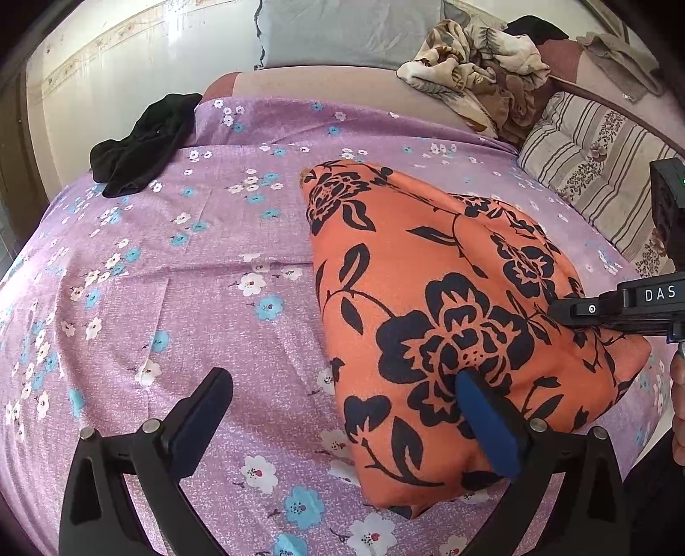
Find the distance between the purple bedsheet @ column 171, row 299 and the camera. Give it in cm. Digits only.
18.5

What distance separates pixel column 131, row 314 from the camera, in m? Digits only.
0.171

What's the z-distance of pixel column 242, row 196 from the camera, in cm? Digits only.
31.3

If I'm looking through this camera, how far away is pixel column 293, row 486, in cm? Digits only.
10.1

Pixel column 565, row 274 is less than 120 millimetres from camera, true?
nope

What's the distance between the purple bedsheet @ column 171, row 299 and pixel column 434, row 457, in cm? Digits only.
21.2

